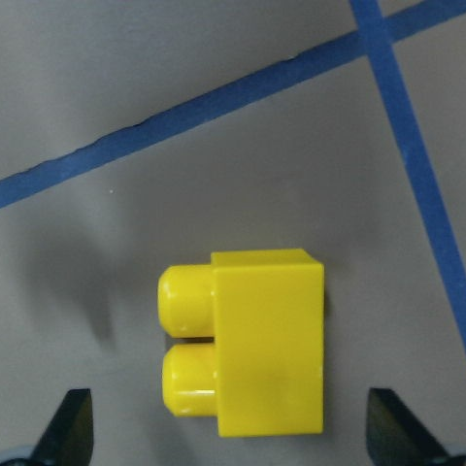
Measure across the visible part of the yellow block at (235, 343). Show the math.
Actual span: about 5.6 cm
Edge pixels: (175, 345), (323, 341)
Apparent span = sqrt((323 - 175)^2 + (345 - 341)^2) = 148 px
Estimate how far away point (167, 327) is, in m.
0.165
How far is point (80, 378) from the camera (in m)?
0.187
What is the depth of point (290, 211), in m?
0.178
